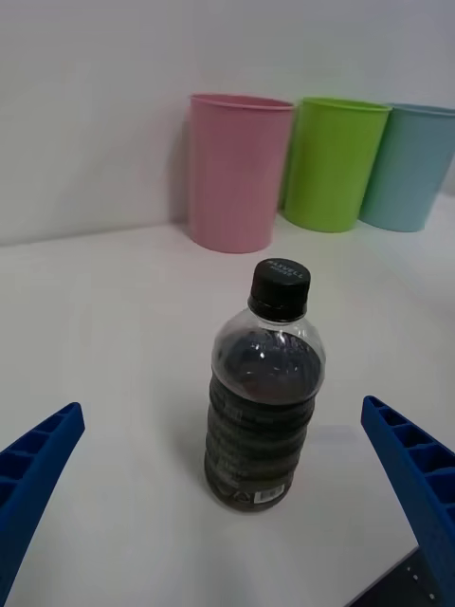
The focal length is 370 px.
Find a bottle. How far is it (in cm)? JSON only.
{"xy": [263, 385], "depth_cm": 20.3}
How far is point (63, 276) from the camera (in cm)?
52.9
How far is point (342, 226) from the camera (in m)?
0.738
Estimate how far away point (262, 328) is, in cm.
20.2
